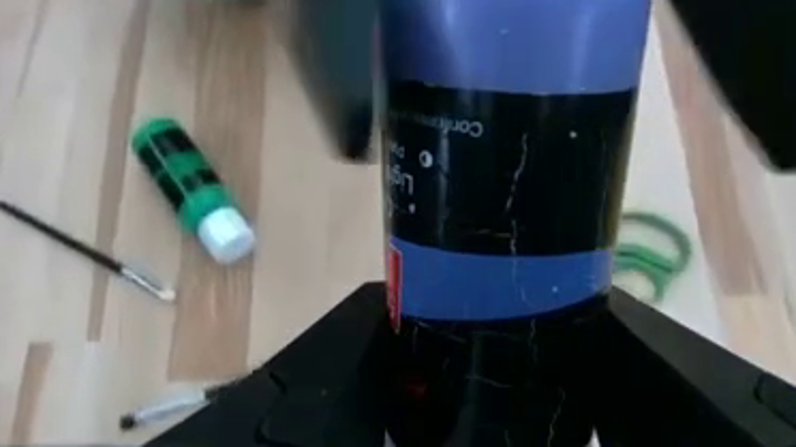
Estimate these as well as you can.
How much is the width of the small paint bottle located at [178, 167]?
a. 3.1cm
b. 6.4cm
a
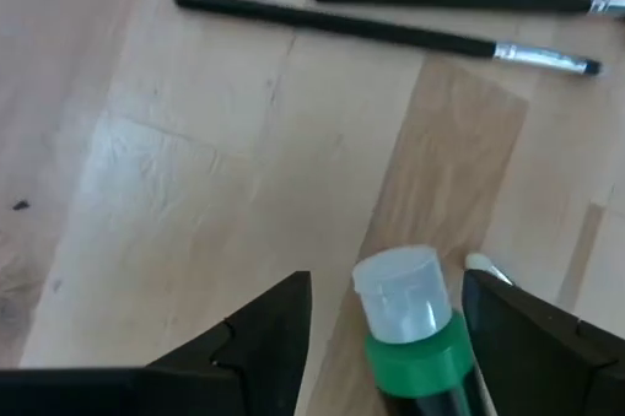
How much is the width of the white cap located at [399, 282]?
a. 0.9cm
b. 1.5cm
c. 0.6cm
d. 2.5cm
d
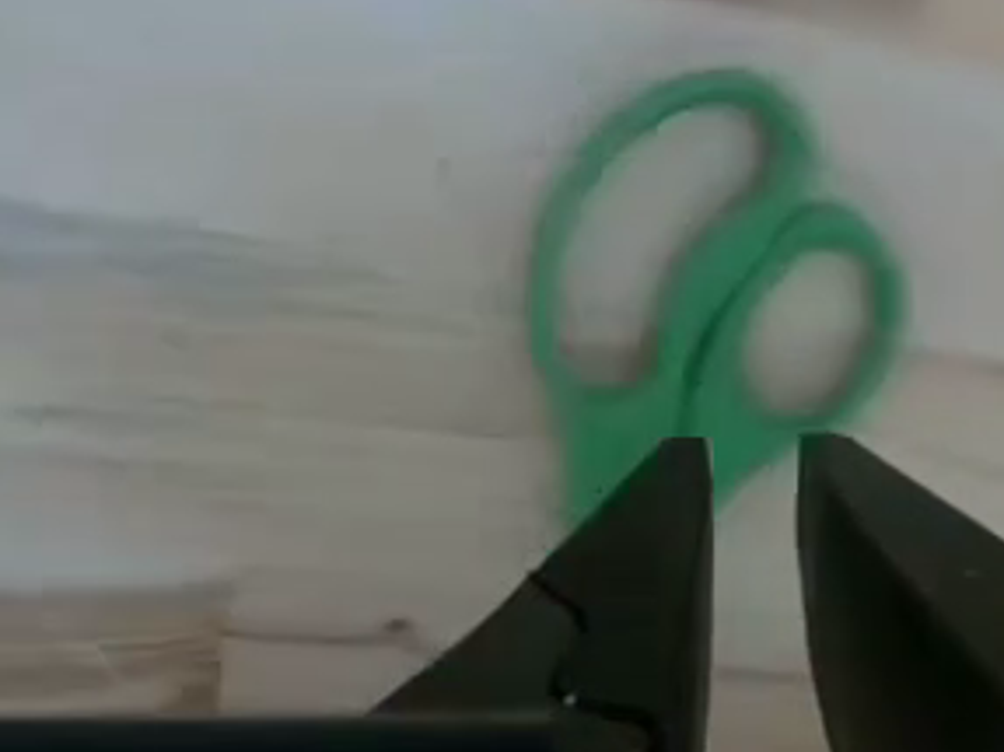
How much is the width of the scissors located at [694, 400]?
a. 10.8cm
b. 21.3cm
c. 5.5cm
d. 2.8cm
c
